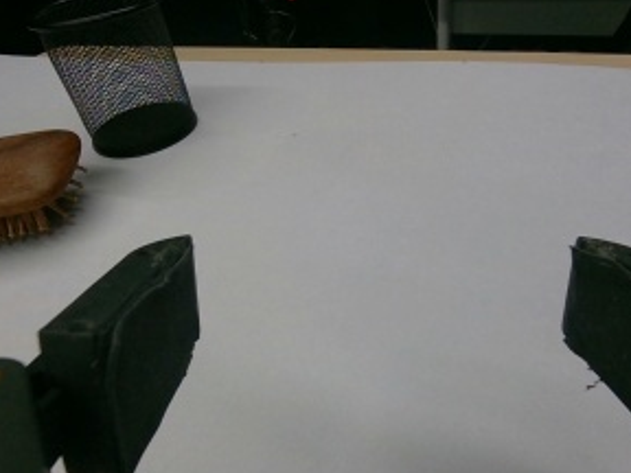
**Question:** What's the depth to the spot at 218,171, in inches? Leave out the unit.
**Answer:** 12.7

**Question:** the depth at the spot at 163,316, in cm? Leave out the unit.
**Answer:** 7.8

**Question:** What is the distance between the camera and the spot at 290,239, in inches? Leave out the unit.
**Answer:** 10.1

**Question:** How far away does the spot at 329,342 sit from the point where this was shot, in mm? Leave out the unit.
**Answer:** 202

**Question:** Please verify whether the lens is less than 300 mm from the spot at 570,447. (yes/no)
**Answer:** yes

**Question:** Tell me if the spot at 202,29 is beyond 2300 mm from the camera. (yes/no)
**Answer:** no

